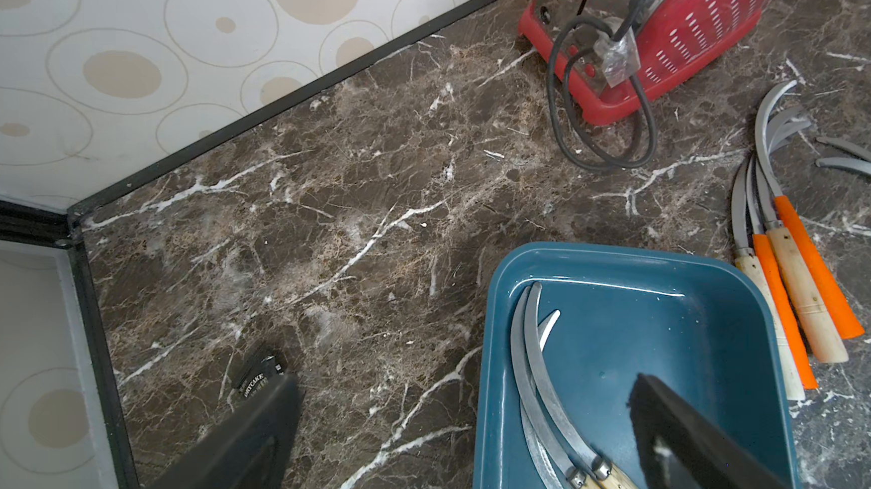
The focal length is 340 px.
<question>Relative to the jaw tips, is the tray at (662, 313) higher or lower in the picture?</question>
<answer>Higher</answer>
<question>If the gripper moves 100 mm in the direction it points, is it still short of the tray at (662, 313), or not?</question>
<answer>Yes</answer>
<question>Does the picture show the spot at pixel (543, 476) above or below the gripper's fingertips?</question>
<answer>Below</answer>
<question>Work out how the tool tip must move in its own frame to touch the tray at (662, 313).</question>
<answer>Right: 210 mm / down: 174 mm / forward: 207 mm</answer>
